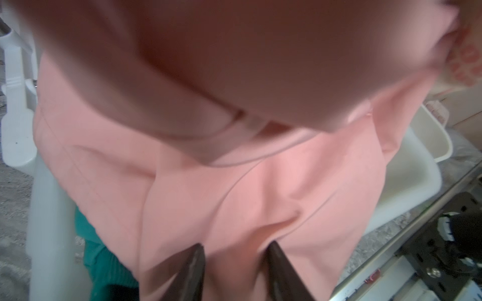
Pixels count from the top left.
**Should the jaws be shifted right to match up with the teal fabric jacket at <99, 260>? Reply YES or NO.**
NO.

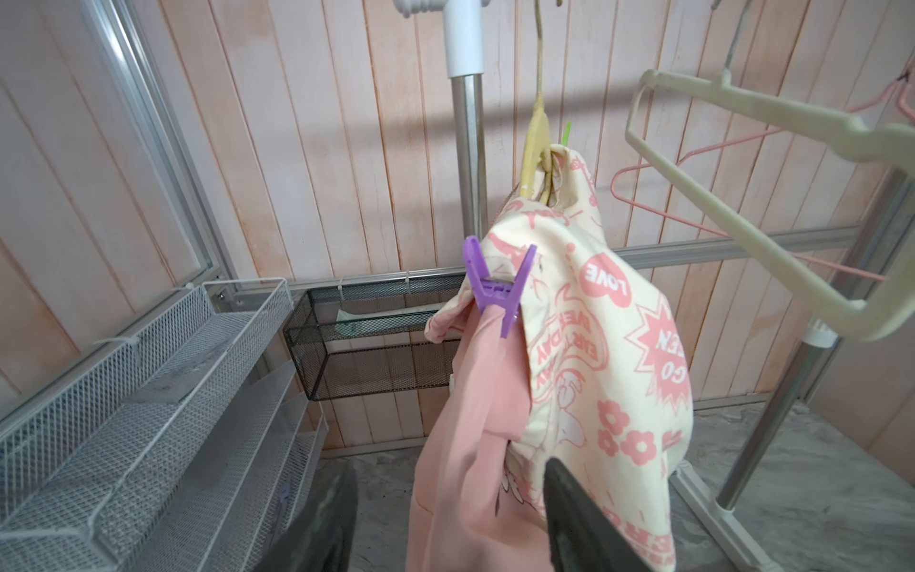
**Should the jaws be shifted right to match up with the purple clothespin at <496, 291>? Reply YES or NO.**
YES.

